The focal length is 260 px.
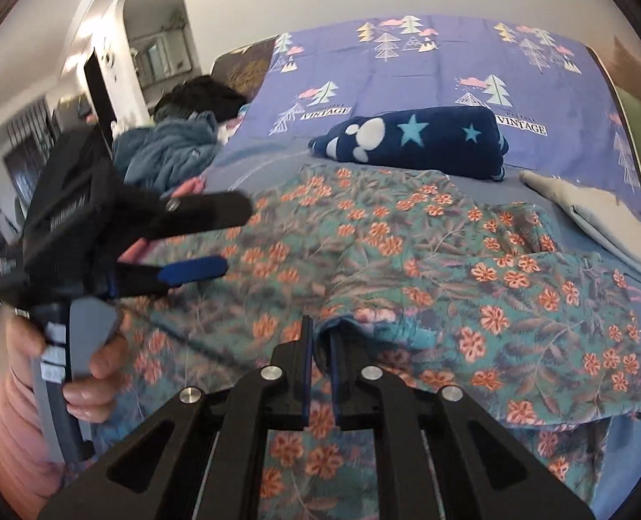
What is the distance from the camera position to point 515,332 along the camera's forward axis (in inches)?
5.09

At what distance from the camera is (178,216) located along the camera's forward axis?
0.094 meters

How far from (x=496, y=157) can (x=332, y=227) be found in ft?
0.914

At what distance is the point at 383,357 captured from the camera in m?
0.132

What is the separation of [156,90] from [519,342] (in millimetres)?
3874

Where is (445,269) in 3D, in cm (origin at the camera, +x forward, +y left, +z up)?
(18.2, -9.5, -0.7)

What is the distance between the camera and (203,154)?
28.88 inches

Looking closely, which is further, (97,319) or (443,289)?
(443,289)

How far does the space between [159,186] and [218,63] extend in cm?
95.1

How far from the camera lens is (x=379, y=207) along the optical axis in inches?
10.09

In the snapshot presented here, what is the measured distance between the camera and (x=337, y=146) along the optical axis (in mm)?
448

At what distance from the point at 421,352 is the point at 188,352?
154mm

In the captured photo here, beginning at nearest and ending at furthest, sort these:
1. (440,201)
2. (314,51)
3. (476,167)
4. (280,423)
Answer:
(280,423), (440,201), (476,167), (314,51)

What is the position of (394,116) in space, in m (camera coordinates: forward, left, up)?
(0.379, -0.126, 0.242)

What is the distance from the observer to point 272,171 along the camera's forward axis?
0.397 m

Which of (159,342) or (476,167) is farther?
(476,167)

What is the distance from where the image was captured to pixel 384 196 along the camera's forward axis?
0.881 ft

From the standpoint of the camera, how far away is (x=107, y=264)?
3.65 inches

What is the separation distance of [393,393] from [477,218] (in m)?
0.214

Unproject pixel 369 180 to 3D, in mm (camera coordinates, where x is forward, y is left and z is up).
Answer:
(295, -58, 94)

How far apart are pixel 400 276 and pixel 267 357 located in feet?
0.351

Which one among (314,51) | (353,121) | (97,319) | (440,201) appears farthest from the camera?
(314,51)

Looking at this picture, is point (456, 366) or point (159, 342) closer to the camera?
point (456, 366)
